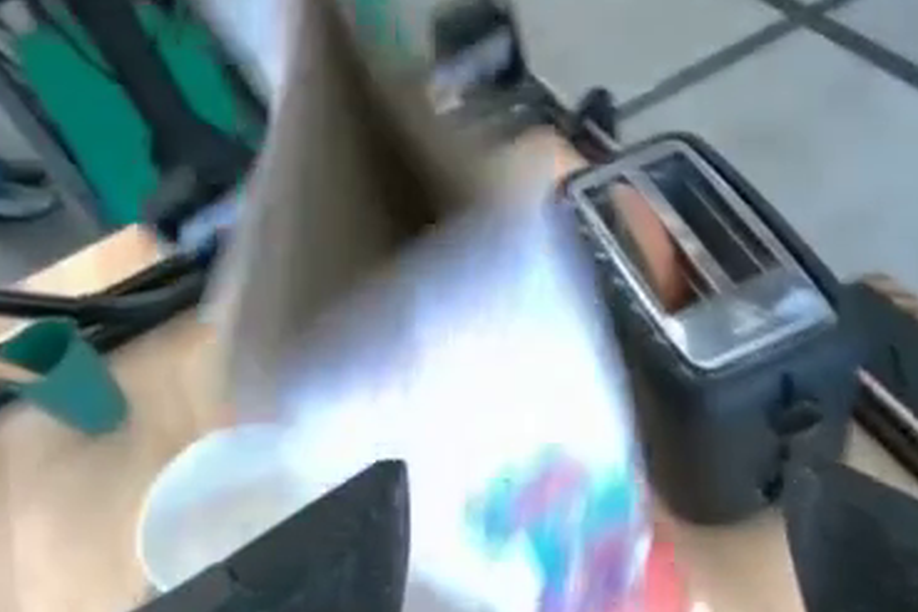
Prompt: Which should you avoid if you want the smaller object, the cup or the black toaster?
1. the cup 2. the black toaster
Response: 2

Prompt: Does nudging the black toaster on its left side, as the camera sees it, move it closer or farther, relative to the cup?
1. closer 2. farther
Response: 2

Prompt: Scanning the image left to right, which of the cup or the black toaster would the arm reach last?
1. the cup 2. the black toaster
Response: 2

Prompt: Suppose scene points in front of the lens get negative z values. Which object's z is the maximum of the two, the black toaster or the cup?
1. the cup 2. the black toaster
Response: 2

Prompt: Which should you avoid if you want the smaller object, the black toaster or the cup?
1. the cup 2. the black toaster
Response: 2

